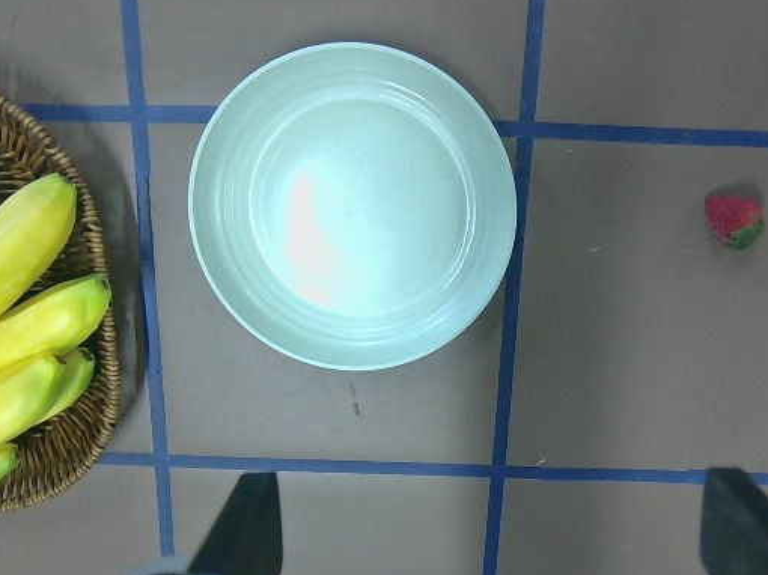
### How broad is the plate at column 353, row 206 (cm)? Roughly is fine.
~20 cm

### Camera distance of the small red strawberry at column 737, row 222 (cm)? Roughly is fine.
~43 cm

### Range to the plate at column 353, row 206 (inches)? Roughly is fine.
~17 in

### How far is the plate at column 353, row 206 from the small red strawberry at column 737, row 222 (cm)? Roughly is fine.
~23 cm

